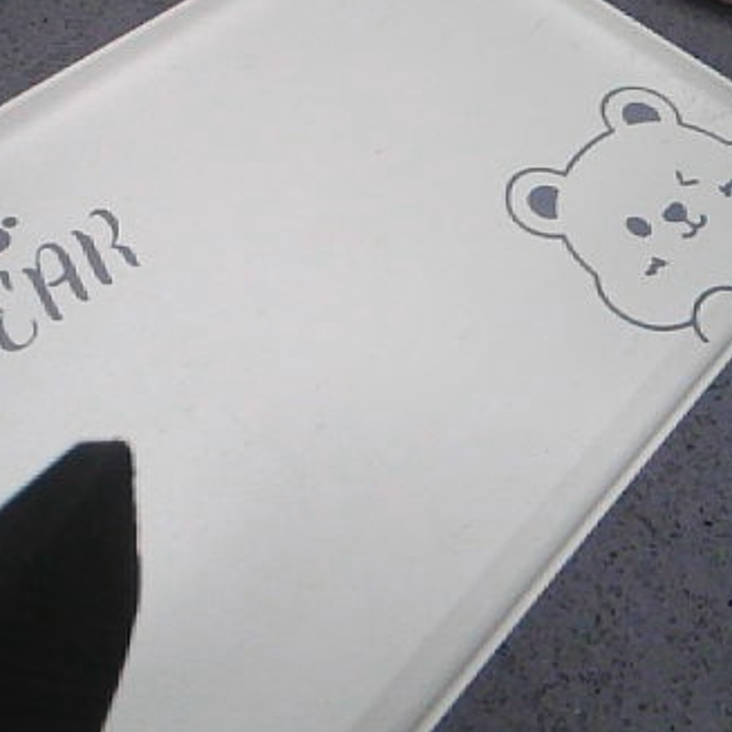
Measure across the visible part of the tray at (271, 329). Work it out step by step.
Physical size ~ 26.6 cm
Endpoints: (1, 110), (559, 563)
Apparent size = sqrt((559 - 1)**2 + (563 - 110)**2) = 719 px
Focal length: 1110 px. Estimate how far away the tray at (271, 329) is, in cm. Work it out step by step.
Distance from the camera = focal length * physical size / apparent size = 1110 * 26.6 / 719 = 41.1 cm
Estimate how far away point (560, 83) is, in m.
0.487
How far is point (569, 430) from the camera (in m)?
0.384
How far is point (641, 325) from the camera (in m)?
0.414
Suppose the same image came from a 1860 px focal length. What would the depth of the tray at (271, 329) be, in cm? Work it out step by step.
Distance from the camera = focal length * physical size / apparent size = 1860 * 26.6 / 719 = 68.8 cm
